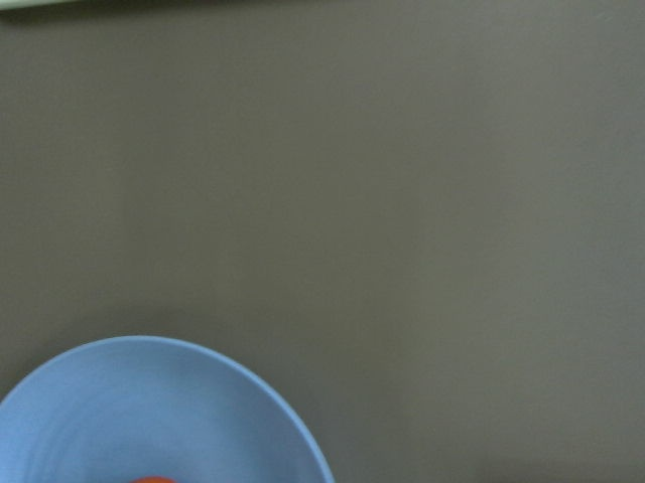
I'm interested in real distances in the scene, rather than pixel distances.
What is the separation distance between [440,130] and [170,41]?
6.62 inches

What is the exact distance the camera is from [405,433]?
0.259m

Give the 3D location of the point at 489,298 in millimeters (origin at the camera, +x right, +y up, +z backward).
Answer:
(90, -32, -254)

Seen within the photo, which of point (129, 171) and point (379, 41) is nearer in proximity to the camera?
point (379, 41)

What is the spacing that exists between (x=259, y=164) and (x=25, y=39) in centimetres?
17.3

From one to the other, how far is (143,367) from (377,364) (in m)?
0.134

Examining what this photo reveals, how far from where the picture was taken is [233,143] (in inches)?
10.77

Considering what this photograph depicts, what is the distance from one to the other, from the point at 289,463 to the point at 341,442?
31 millimetres

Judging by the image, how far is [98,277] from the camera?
0.285 m

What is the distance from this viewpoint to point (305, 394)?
26.7 centimetres

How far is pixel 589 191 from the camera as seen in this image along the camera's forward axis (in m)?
0.248

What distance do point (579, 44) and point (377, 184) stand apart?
130mm

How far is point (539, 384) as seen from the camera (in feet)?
0.822

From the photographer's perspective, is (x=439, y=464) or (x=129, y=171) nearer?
(x=439, y=464)

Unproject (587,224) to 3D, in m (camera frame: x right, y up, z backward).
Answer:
(0.140, 0.008, -0.248)

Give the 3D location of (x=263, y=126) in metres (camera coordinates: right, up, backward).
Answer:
(-0.035, 0.066, -0.271)

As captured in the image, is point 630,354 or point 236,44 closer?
point 630,354

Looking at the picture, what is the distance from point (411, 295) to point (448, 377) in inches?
1.95

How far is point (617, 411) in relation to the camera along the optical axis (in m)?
0.245

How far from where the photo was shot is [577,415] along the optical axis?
24.8 cm

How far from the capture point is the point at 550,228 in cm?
25.0
